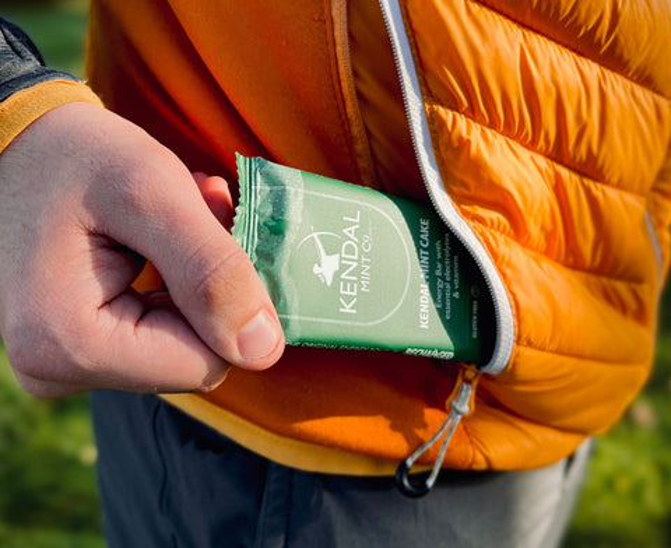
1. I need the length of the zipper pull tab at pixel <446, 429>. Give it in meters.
approximately 0.050 metres
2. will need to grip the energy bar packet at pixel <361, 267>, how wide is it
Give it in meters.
approximately 0.056 metres
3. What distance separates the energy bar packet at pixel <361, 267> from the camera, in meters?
approximately 0.353 metres
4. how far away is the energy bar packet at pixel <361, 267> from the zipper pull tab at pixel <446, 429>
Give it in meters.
approximately 0.071 metres
